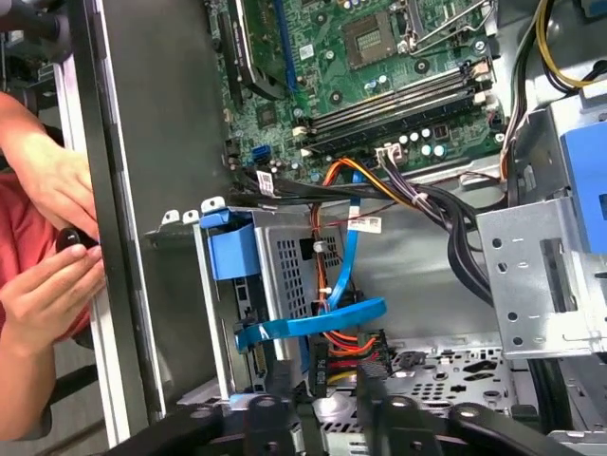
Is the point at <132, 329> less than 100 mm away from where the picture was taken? no
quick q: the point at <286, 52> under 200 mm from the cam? no
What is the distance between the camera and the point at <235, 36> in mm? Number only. 299
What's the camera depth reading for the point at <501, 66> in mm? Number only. 286
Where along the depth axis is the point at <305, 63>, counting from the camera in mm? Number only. 349
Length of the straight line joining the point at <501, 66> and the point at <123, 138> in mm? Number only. 281
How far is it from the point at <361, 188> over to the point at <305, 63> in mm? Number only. 150
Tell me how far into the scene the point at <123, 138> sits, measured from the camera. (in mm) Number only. 243
